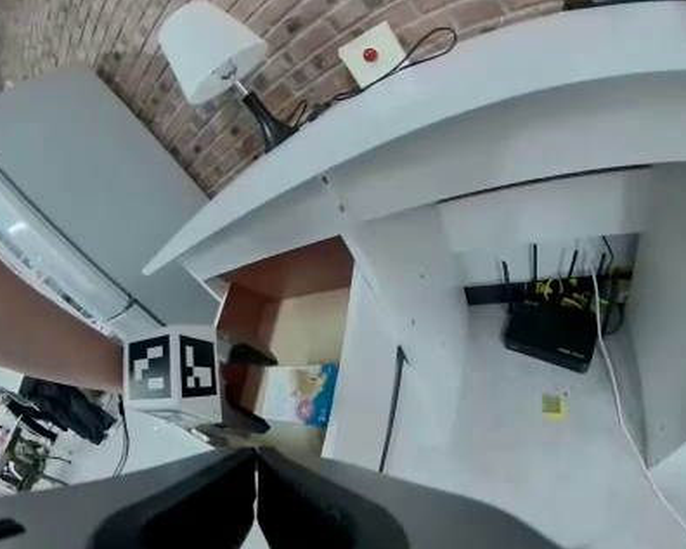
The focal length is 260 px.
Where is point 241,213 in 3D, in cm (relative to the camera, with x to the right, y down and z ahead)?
(-8.2, -5.3, 20.9)

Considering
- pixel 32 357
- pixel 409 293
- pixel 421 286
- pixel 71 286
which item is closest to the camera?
pixel 32 357

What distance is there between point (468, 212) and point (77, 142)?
1113 mm

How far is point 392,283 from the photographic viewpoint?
13.55 inches

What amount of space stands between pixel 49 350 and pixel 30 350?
0.02 meters

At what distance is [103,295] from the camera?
54.7 cm

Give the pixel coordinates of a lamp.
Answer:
[215, 52]

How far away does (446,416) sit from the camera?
58.0cm

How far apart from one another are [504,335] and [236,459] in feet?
2.84

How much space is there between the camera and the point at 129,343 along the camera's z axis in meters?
0.17

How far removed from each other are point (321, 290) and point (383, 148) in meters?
0.29

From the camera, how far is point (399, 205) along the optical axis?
0.793 feet

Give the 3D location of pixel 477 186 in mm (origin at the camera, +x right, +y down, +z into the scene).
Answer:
(107, -70, 209)

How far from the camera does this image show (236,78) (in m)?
0.52

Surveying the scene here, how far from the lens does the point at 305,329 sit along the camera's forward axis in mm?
444

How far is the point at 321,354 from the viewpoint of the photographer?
40.0 centimetres

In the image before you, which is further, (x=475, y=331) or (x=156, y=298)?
(x=475, y=331)
